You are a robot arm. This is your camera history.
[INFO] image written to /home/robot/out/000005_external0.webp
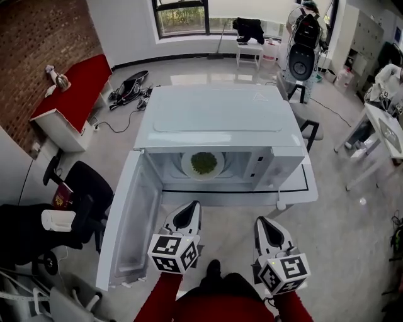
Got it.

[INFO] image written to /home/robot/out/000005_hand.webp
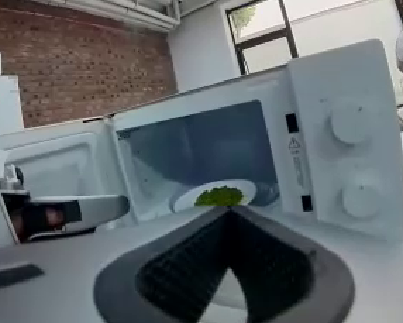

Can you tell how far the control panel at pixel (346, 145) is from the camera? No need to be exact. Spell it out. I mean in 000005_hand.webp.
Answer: seventeen centimetres
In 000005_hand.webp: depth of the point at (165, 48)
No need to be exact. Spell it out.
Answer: three hundred twenty-eight centimetres
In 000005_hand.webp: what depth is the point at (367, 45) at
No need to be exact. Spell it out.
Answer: thirteen centimetres
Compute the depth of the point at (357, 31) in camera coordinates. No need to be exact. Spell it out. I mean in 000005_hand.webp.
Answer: two hundred one centimetres
